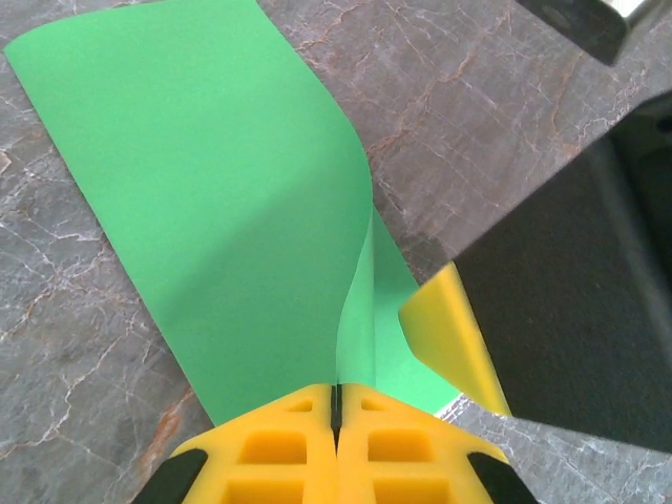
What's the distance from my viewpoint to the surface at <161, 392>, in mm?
134 mm
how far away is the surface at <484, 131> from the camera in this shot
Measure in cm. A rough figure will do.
20 cm
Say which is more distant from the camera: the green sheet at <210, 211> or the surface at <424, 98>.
the surface at <424, 98>
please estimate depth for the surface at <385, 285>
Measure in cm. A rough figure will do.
17 cm
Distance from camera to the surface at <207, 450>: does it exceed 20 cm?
no
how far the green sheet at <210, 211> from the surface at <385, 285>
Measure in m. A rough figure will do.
0.07 m
